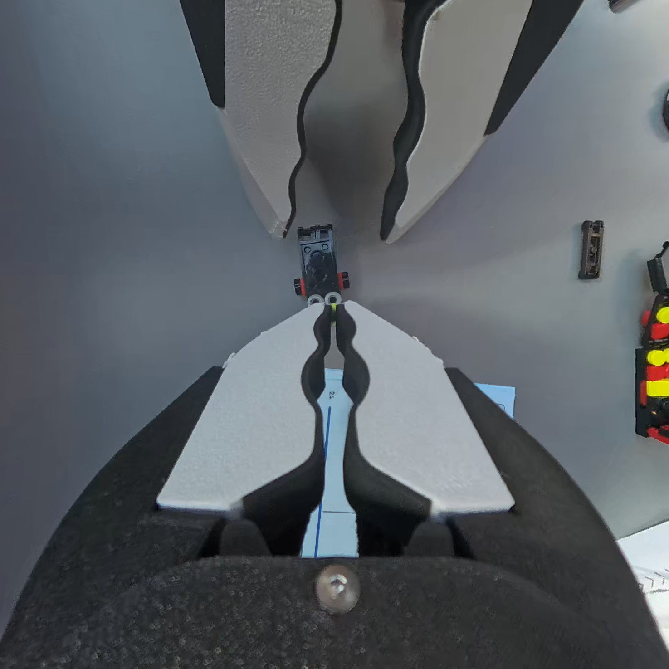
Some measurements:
Along the viewing direction, how far away is the spot at (157, 407) in cm? Reply in plain English.
Answer: Around 18.1 cm.
If I'm looking through this camera, how far away is the spot at (288, 287) in cm? Reply in plain English.
Answer: 17.9 cm, roughly.
I want to know how far the spot at (298, 447) is from the camera. Measure in cm. Reply in plain English.
Answer: It's about 7.3 cm away.
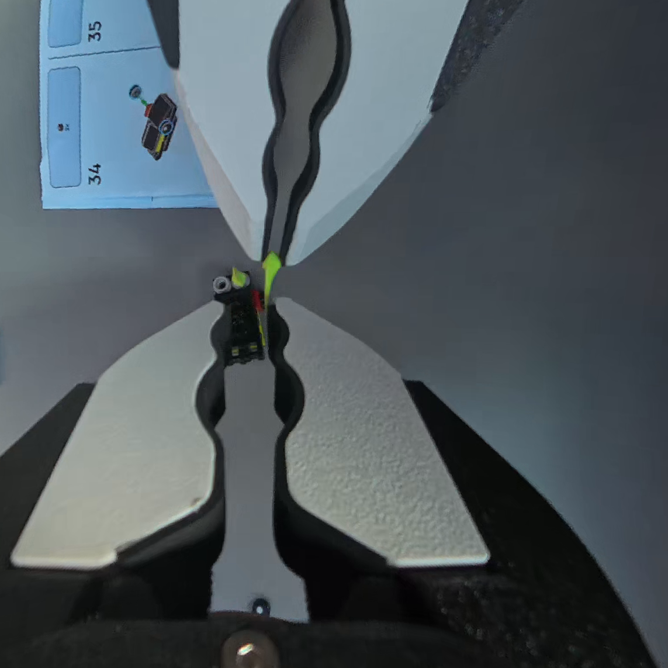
Along the viewing direction, how far away is the spot at (311, 234) in cm? Reply in plain English.
Answer: Around 13.4 cm.
If I'm looking through this camera, how far away is the spot at (590, 501) in cm? Reply in plain English.
Answer: 20.2 cm, roughly.
I want to know how far the spot at (115, 508) is from the camera. Measure in cm. Reply in plain English.
Answer: It's about 6.4 cm away.
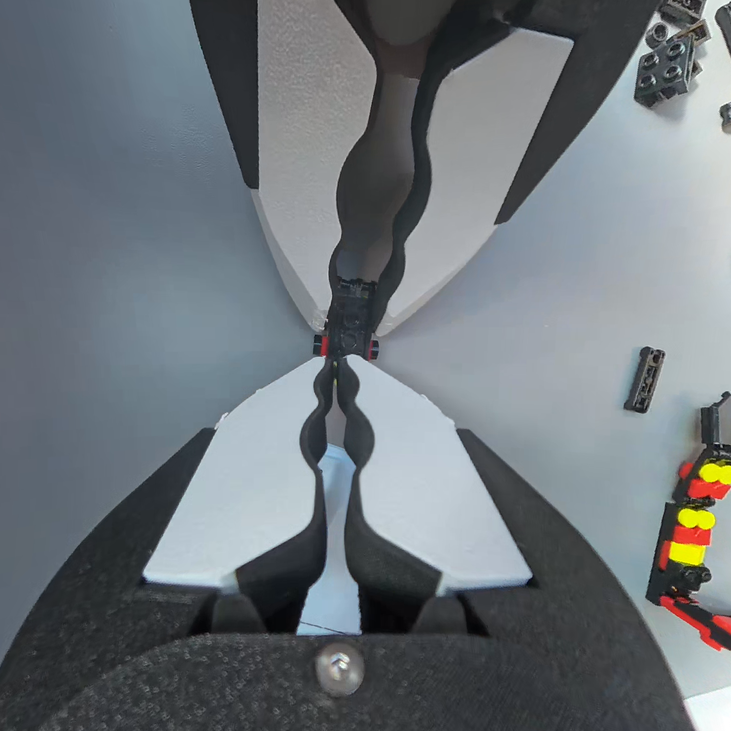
Along the viewing direction, how far away is the spot at (104, 228) in cm? Reply in plain English.
Answer: Around 14.6 cm.
If I'm looking through this camera, how far away is the spot at (171, 81) in cm? Reply in plain English.
Answer: 14.9 cm, roughly.
I want to know how far the spot at (321, 398) is from the camera. Measure in cm. Reply in plain English.
Answer: It's about 10.4 cm away.
